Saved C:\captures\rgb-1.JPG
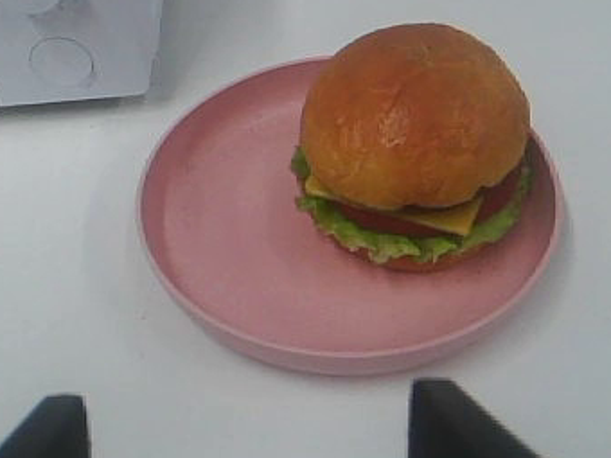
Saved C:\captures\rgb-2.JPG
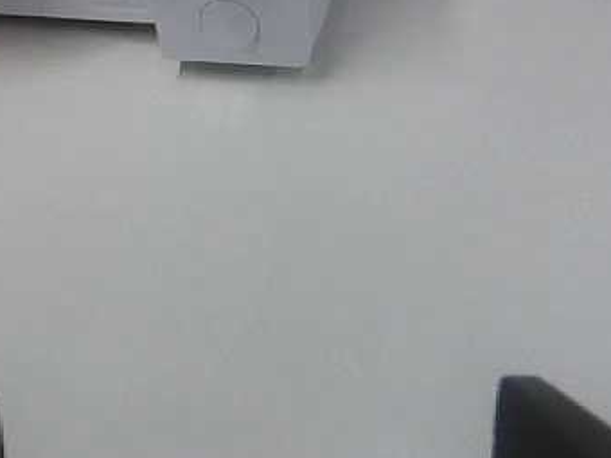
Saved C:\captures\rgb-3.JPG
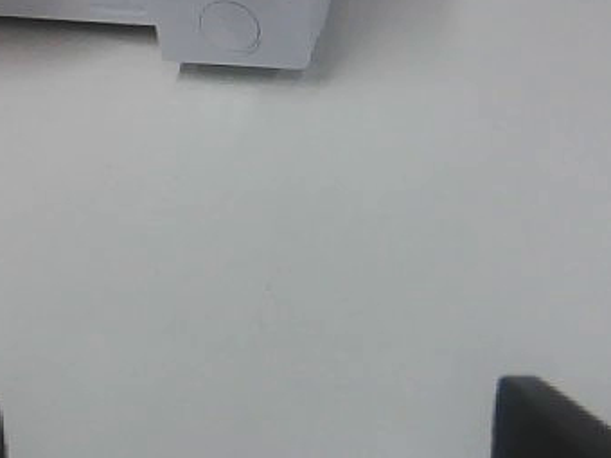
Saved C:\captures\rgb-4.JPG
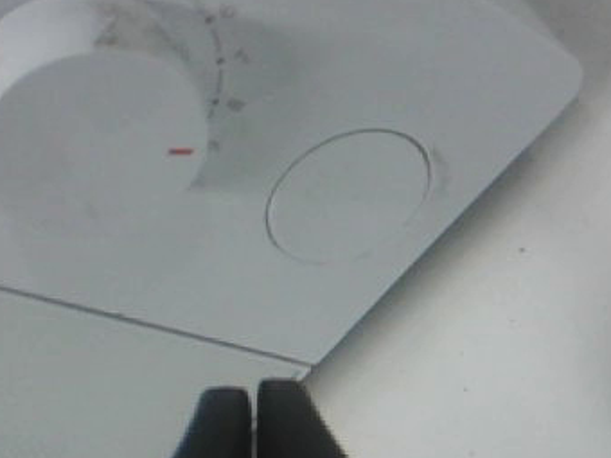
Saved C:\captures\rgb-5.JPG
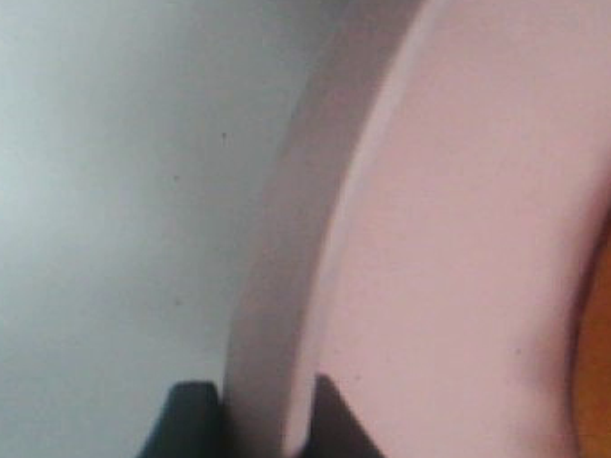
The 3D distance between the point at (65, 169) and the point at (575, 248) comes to four inches.
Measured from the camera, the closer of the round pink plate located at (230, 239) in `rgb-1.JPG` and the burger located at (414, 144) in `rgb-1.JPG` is the burger.
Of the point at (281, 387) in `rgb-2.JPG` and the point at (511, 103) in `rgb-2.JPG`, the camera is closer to the point at (281, 387) in `rgb-2.JPG`.
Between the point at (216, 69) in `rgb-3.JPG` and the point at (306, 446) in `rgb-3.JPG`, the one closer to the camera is the point at (306, 446) in `rgb-3.JPG`.
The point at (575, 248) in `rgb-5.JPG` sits seven inches from the camera.
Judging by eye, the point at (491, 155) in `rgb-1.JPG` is fifteen inches from the camera.
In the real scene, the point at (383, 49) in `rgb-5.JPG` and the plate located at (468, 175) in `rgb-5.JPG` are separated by two inches, point to point.
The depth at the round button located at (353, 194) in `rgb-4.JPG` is seven inches.
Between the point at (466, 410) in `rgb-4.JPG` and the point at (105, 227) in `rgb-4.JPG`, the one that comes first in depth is the point at (105, 227) in `rgb-4.JPG`.
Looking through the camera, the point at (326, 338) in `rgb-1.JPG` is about sixteen inches away.
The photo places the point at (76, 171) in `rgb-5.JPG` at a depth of eight inches.
